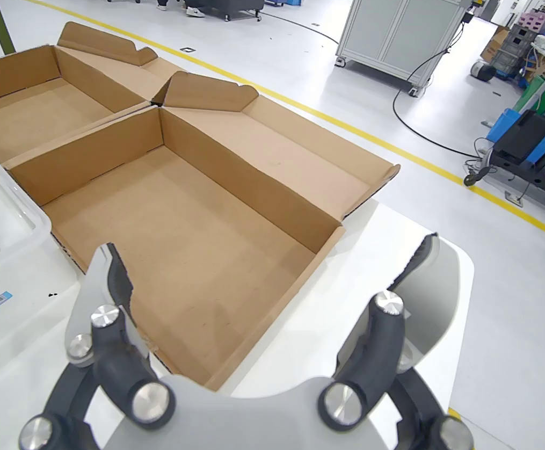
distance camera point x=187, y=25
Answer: 286.6 cm.
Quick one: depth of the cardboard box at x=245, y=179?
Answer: 35.7 cm.
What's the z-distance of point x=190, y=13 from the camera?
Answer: 320.1 cm.
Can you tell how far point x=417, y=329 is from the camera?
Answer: 8.6 cm.
